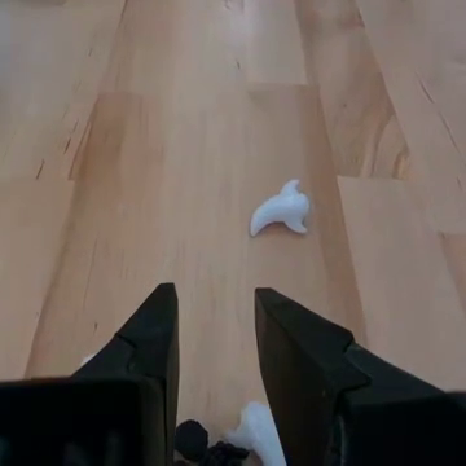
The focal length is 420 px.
Query: Left/right offset of the white toy @ (x=284, y=207) with respect to the end effector?
A) right 30 millimeters
B) left 30 millimeters
Result: A) right 30 millimeters
Query: How far ahead of your fingertips is the white toy @ (x=284, y=207), counting only the way the gripper faces?
A) 22 millimeters
B) 99 millimeters
C) 46 millimeters
D) 10 millimeters
Result: B) 99 millimeters
